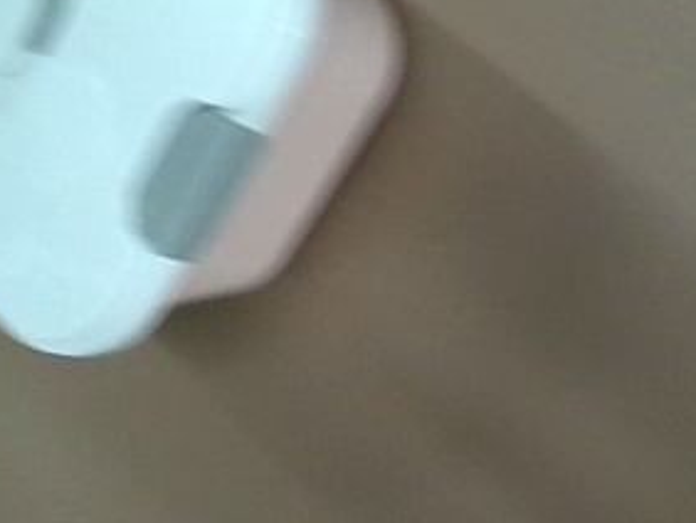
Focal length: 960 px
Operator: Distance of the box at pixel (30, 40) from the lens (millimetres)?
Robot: Depth: 439 mm.
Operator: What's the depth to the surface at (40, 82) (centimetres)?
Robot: About 43.7 cm from the camera.
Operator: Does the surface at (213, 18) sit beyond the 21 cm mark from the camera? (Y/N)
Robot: Y
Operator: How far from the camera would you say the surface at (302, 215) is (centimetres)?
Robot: It's about 53.6 cm away.
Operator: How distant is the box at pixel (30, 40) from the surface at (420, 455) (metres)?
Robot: Around 0.283 m, point to point.
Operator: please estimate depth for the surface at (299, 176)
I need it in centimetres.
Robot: 50.2 cm from the camera.
